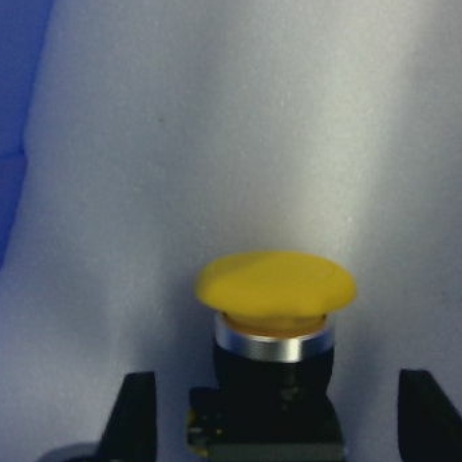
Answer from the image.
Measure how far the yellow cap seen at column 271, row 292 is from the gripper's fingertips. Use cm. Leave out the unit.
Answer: 3.4
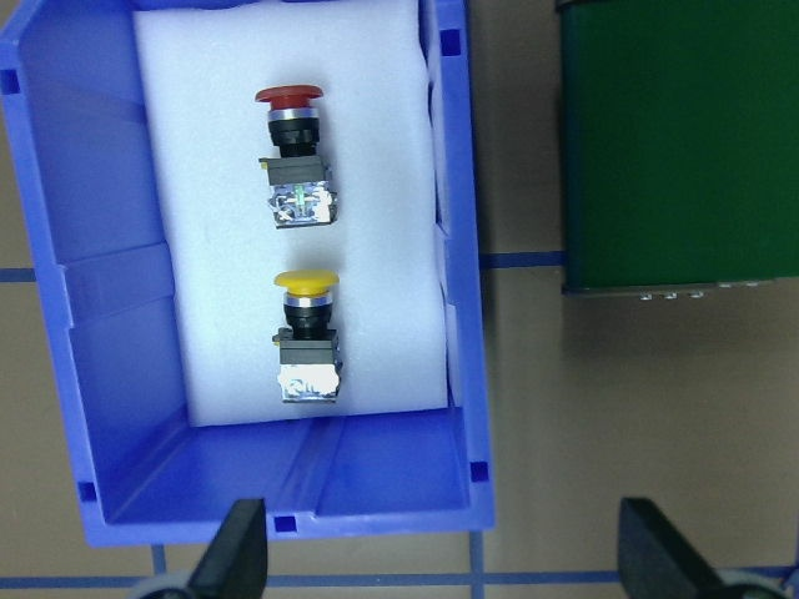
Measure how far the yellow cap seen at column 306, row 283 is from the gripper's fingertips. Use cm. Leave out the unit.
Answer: 20.0
